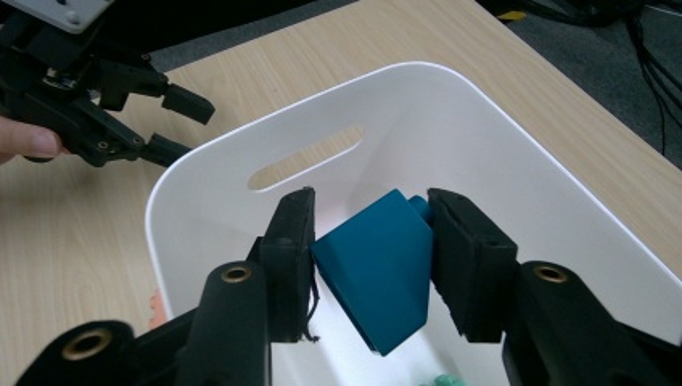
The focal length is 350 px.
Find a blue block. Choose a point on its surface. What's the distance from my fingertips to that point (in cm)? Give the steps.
Where the fingertips would meet: at (368, 212), depth ≈ 11.2 cm
Blue block: at (372, 253), depth ≈ 9.0 cm
Forward = object depth − fingertip depth = 9.0 − 11.2 = -2.2 cm
Right of the fingertips ≈ -0.1 cm
Down from the fingertips ≈ 0.9 cm
Straight-line distance = √(forward² + right² + down²) = √((-2.2)² + (-0.1)² + 0.9²) = 2.4 cm
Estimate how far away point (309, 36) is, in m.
0.43
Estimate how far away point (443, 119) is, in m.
0.22
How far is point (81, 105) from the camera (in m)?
0.23
